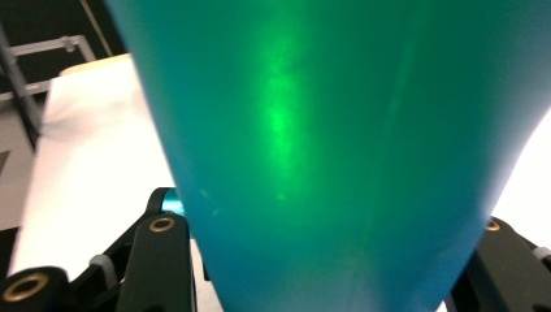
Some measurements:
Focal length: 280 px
The camera sees the spot at pixel x=124, y=164 at a depth of 26.6 cm.
From the look of it, the spot at pixel x=24, y=217 is 22.8 cm from the camera.
In terms of distance to the camera, between the spot at pixel x=16, y=135 and the spot at pixel x=78, y=115 the larger belongs to the spot at pixel x=16, y=135.
The spot at pixel x=61, y=277 sits 6.1 cm from the camera.
Along the optical axis, the spot at pixel x=117, y=98 is offset behind the spot at pixel x=33, y=260 by 16.7 cm.
